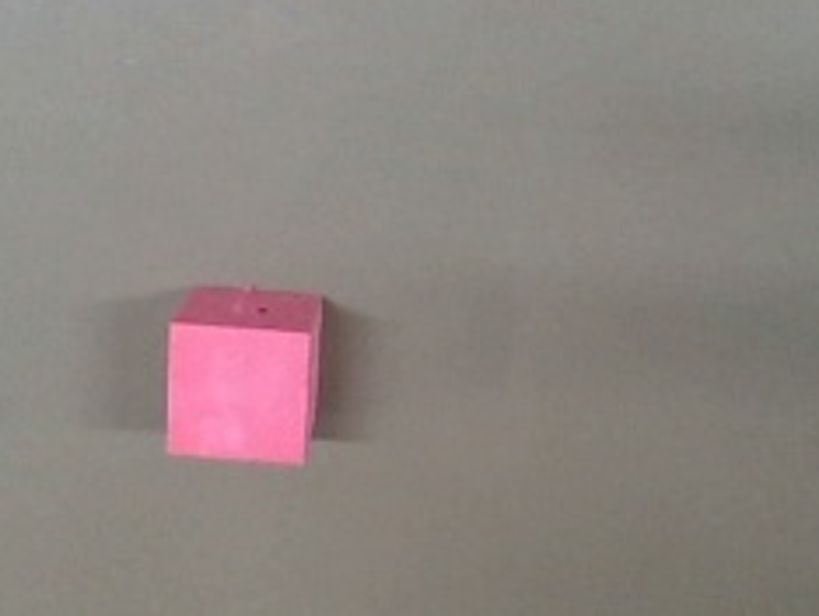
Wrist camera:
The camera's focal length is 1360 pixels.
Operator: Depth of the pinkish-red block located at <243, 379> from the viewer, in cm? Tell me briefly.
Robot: In camera coordinates, the pinkish-red block located at <243, 379> has a depth of 57.4 centimetres.
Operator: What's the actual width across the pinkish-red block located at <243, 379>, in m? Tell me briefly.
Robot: The width across the pinkish-red block located at <243, 379> works out to 0.065 metres.
